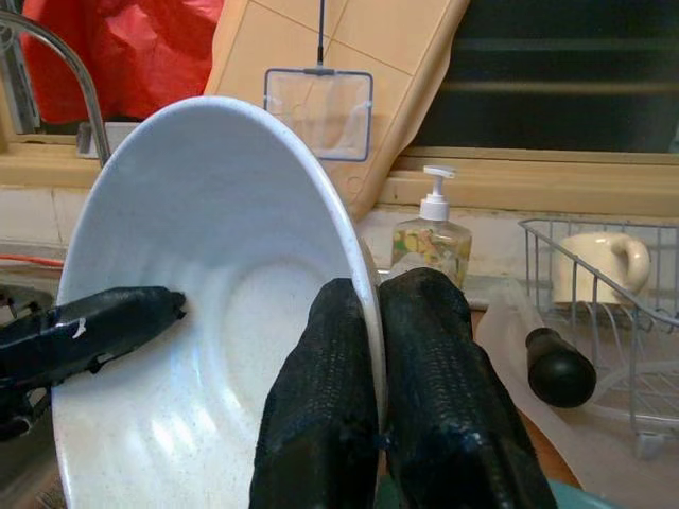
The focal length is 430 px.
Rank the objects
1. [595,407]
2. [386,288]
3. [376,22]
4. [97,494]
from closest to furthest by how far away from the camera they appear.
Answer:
[386,288] → [97,494] → [595,407] → [376,22]

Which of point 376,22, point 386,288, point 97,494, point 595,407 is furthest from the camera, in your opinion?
point 376,22

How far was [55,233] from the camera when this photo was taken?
0.670 meters

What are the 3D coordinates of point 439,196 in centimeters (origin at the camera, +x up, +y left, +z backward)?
(5.3, -10.5, -43.6)

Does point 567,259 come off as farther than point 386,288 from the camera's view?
Yes

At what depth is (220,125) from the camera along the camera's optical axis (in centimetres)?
12.7

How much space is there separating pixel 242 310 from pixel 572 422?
0.267 metres

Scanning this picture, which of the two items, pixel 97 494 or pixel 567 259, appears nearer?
pixel 97 494

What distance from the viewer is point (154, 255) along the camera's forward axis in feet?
0.612

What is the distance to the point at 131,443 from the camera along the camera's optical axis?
17.9 centimetres

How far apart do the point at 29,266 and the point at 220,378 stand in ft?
2.051

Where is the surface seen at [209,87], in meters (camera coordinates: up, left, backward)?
(0.211, 0.166, -0.556)

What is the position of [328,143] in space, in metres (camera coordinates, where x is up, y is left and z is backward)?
(0.125, 0.010, -0.508)

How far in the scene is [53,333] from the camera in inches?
6.91

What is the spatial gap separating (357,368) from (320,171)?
42 mm

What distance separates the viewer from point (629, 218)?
51.1cm

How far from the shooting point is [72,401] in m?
0.184

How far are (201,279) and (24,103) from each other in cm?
68.4

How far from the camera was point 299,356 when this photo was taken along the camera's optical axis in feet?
0.220

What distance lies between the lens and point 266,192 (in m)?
0.148

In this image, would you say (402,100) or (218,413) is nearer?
(218,413)

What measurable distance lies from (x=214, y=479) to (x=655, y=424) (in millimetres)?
303

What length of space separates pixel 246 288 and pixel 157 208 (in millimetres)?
49
